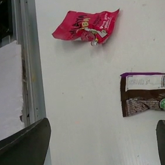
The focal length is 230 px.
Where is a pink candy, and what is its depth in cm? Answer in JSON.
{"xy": [86, 25], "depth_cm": 38.4}
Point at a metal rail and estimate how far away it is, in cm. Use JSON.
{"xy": [27, 44], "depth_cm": 44.7}
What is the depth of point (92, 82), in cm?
36.0
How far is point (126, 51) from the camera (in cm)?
35.2
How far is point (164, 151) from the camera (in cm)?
12.8
